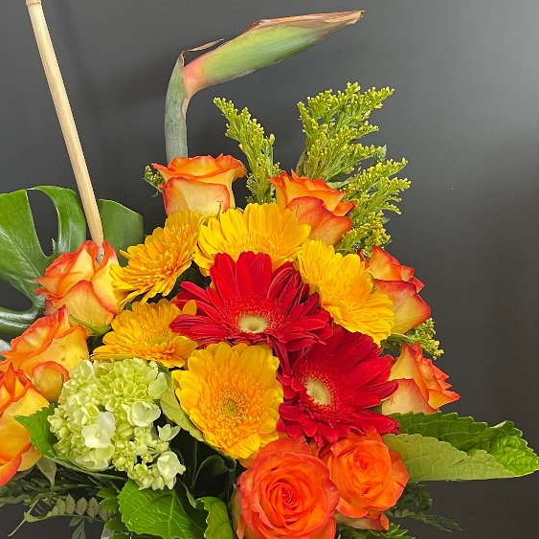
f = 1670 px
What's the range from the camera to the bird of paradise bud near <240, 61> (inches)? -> about 41.5 inches
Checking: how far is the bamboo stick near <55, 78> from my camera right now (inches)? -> about 41.1 inches
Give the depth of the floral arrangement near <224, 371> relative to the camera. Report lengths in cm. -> about 85.3 centimeters
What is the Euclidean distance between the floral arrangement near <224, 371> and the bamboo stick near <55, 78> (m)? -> about 0.267 meters
